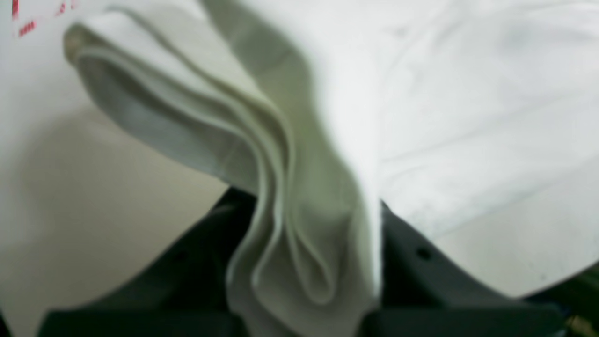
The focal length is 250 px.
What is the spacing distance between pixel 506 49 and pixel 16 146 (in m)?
0.44

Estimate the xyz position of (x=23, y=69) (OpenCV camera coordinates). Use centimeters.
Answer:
(-26.6, -9.6, 23.4)

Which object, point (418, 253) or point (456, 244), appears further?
point (456, 244)

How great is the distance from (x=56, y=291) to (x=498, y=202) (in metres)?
0.40

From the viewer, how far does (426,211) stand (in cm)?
17.7

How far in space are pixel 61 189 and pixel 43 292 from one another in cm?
10.6

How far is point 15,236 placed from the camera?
0.24 metres

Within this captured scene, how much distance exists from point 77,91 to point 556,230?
43.0 centimetres

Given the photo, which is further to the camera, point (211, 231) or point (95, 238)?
point (95, 238)

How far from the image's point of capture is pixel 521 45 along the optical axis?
0.19 meters

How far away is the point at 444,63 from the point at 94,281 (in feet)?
1.19

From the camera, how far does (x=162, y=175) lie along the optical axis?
22.9cm

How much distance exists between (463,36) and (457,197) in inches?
4.85

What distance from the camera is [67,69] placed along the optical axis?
9.06 inches

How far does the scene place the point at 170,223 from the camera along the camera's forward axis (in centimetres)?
23.2

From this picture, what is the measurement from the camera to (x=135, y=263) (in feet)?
0.77

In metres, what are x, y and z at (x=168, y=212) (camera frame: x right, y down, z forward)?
(-0.124, 0.038, 0.231)

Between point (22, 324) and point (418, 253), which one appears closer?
point (418, 253)

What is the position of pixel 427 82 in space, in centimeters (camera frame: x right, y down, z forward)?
(9.2, -6.6, 18.9)

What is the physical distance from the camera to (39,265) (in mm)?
242

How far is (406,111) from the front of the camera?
185mm
